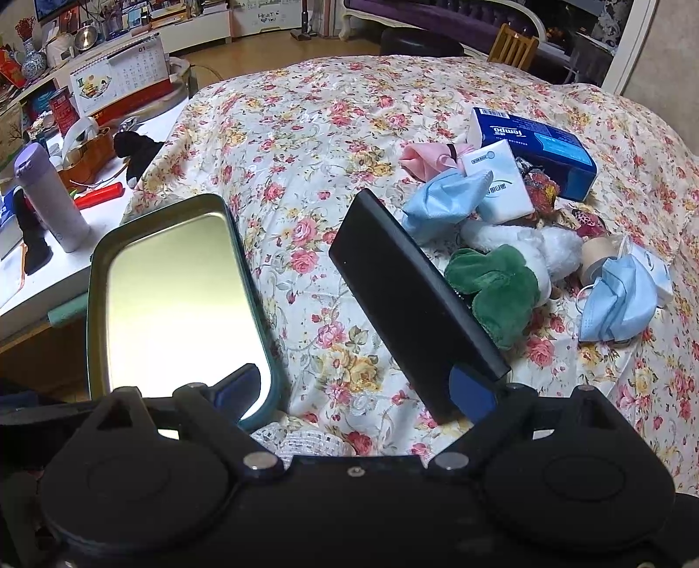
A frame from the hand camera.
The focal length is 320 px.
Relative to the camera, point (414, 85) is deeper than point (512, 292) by 30 cm.
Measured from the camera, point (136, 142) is 48 cm away.
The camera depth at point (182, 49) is 169 cm.
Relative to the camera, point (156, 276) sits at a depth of 34 cm.
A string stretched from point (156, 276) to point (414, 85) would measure 51 cm.
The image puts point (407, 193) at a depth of 32 cm.
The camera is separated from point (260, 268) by 31 cm.
